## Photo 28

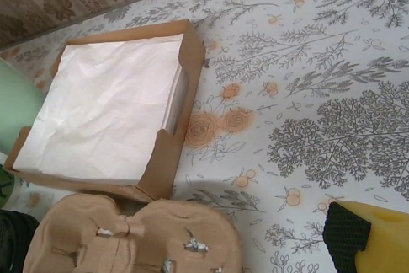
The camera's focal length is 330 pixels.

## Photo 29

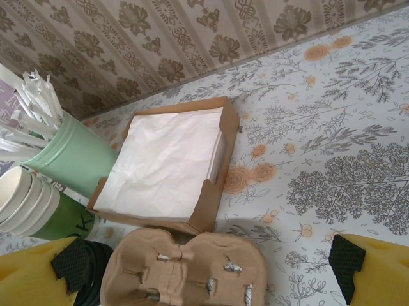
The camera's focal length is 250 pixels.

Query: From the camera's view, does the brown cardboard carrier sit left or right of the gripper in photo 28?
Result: left
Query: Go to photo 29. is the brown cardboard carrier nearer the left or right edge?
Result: left
